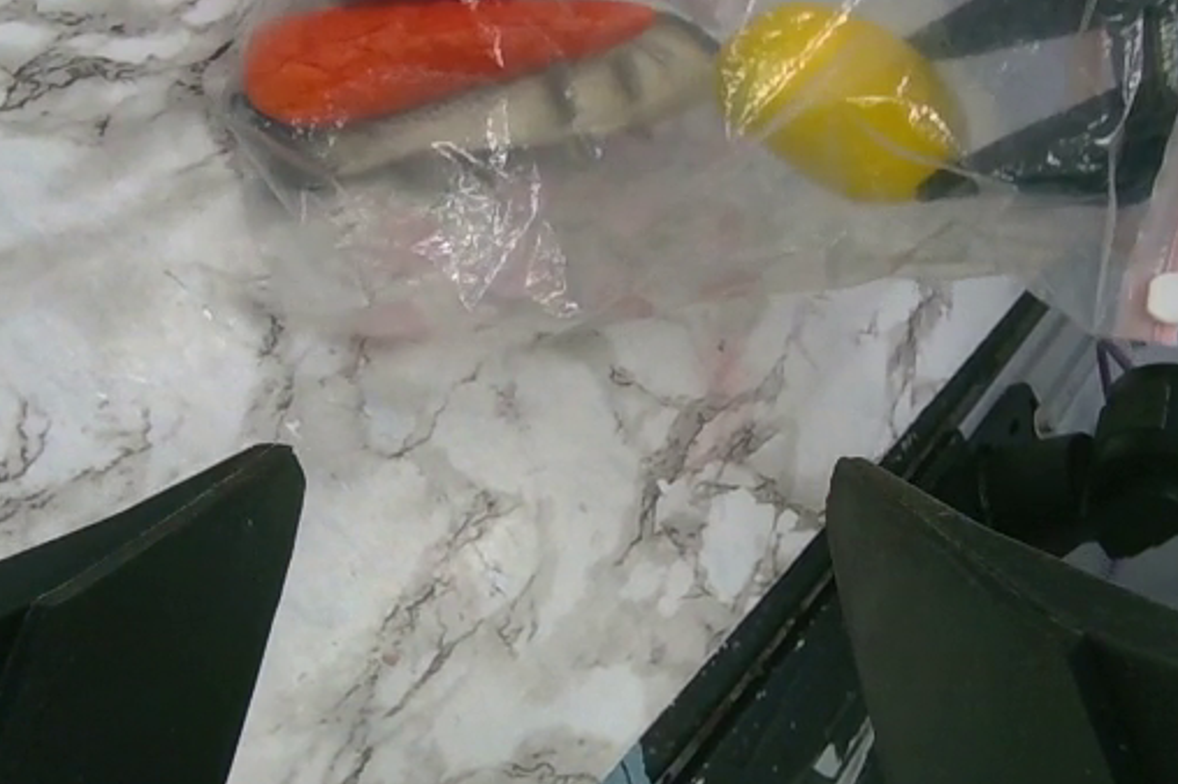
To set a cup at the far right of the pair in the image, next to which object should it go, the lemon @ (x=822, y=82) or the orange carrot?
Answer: the lemon
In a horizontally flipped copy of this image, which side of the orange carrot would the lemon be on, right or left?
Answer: left
